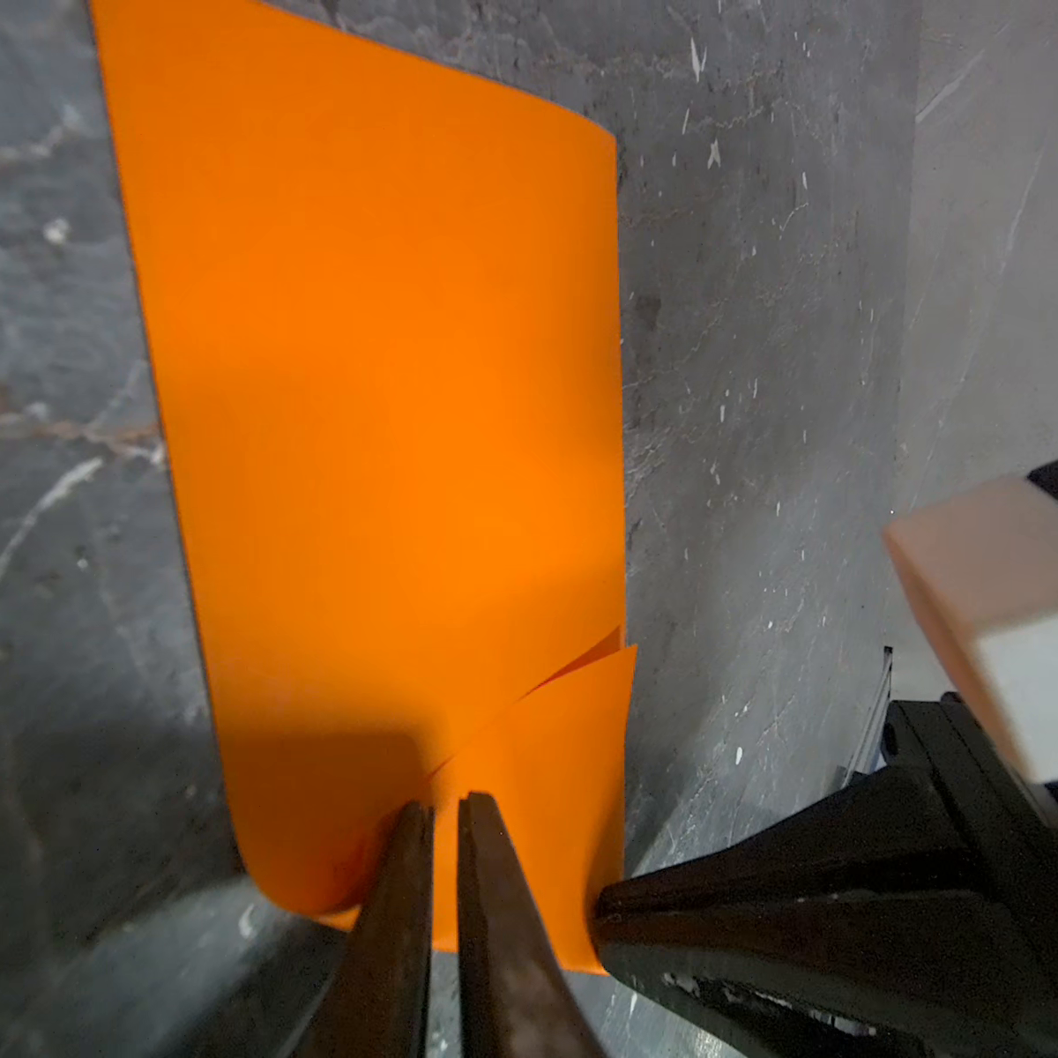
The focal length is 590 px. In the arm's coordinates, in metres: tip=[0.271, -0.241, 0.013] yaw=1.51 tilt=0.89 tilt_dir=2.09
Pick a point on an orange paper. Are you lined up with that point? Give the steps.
Orange paper: pixel (372, 211)
Going straight down, the gripper lands at: (423, 834)
Gap right in the picture ≈ -0.013 m
Gap up in the picture ≈ 0.088 m
Picture right, in the arm's axes = (cos(yaw), sin(yaw)) = (cos(1.51), sin(1.51)) = (0.061, 0.998)
Picture up, in the arm's axes = (-sin(yaw), cos(yaw)) = (-0.998, 0.061)
Move = gap right * picture right + gap up * picture up = -0.013 * (0.061, 0.998) + 0.088 * (-0.998, 0.061) = (-0.089, -0.008) m
Target = tip + move = (0.271, -0.241) + (-0.089, -0.008) = (0.182, -0.249) m
Length of the move = sqrt((-0.089)^2 + (-0.008)^2) = 0.089 m
Lined up (within 0.02 m)? 0.089 >= 0.02, so no
